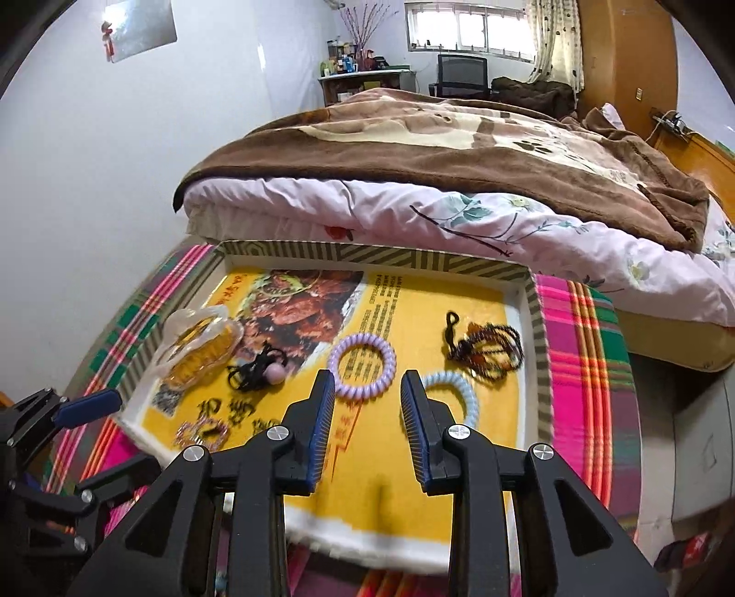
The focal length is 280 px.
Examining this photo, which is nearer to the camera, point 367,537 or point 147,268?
point 367,537

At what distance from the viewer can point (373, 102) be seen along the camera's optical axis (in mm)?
893

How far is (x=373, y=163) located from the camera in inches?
22.42

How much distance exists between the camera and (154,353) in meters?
0.214

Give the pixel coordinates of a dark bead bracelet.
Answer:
(486, 348)

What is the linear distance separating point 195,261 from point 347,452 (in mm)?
322

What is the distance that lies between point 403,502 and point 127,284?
146.6 cm

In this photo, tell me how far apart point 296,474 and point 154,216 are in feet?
4.920

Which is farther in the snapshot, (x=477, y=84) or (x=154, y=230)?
(x=477, y=84)

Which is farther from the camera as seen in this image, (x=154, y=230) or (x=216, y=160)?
(x=154, y=230)

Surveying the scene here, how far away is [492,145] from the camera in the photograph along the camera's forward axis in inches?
26.44

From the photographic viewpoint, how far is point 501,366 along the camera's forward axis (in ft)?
0.624

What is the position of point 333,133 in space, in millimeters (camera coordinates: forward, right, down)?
(720, -95, -517)

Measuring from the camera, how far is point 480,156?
1.963 feet

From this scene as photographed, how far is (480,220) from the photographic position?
0.434m

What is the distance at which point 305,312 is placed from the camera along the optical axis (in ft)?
0.809

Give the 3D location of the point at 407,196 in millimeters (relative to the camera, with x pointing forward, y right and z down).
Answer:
(480, 76, -202)

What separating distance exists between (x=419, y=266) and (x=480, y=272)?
5.5 centimetres
